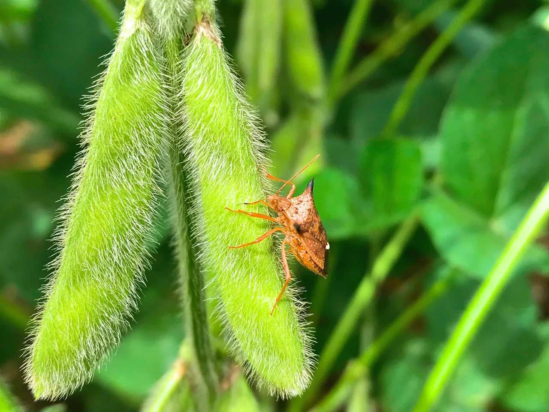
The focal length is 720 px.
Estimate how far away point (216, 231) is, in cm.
8.8
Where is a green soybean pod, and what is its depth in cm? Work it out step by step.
Location: (223, 228)
Edges: (201, 19), (283, 396)
Size in the image = sqrt((283 - 201)^2 + (396 - 19)^2) = 386 px
Real size: about 4.7 cm
Distance = focal length * real size / size in the image = 720 * 4.7 / 386 = 8.8 cm
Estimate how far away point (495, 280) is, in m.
0.116
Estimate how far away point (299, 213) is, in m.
0.109
